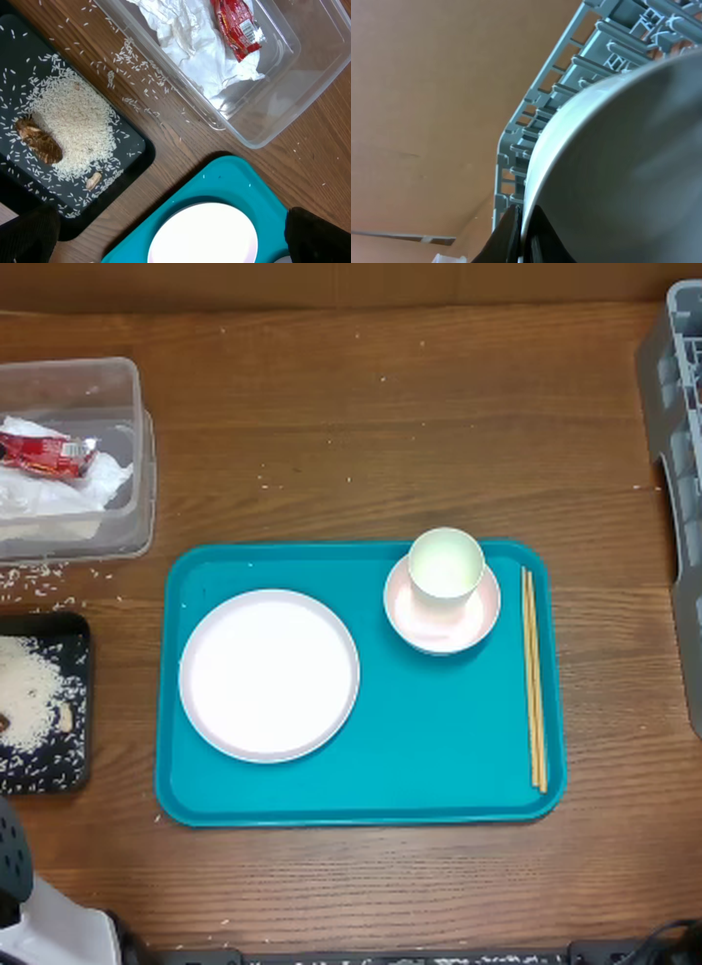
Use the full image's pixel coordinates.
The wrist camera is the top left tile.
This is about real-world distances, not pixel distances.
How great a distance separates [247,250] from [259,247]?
0.032 m

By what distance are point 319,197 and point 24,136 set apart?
1.629 feet

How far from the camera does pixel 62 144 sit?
0.321 m

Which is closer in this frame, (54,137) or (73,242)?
(54,137)

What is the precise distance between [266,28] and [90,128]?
291 mm

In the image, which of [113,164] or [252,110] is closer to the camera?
[113,164]

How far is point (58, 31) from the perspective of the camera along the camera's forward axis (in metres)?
0.300

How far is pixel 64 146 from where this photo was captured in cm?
32.2

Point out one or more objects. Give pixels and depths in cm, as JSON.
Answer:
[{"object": "red wrapper", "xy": [237, 27], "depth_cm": 32.2}, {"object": "brown scrap", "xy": [40, 138], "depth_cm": 30.2}]

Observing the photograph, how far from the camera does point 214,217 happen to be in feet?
1.283

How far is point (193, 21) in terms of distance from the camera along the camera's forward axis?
299 mm

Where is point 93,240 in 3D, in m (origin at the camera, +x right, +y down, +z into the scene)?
(-0.126, 0.169, 0.363)

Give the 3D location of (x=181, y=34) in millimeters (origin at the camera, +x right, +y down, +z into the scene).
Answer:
(7, -123, 301)

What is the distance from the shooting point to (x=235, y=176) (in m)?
0.389

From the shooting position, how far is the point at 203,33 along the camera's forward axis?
0.303 meters

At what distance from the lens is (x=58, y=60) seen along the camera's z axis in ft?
0.994

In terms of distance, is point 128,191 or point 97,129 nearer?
point 97,129

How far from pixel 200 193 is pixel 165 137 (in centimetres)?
11.1
